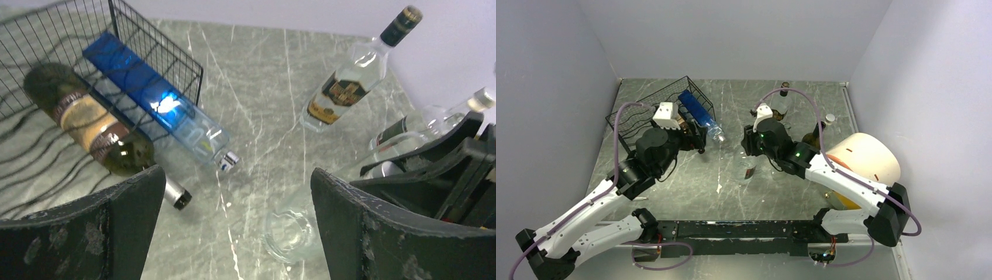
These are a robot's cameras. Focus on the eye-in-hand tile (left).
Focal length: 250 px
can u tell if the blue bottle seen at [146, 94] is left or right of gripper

left

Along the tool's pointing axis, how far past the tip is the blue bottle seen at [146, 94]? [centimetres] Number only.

22.5

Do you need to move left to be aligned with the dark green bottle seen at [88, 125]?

yes

